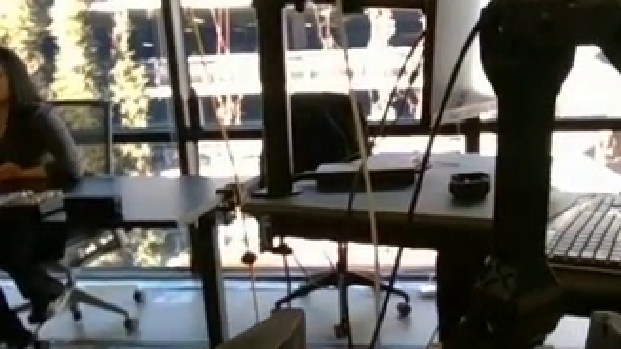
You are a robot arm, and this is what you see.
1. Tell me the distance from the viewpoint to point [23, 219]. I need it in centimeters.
204.5 centimeters.
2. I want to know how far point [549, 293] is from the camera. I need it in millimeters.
534 millimeters.
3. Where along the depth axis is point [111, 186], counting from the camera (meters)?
2.391 meters.
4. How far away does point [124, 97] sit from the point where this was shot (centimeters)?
352.1 centimeters.
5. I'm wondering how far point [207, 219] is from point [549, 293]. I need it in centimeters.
174.0 centimeters.
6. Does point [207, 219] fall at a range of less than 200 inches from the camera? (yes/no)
Yes.
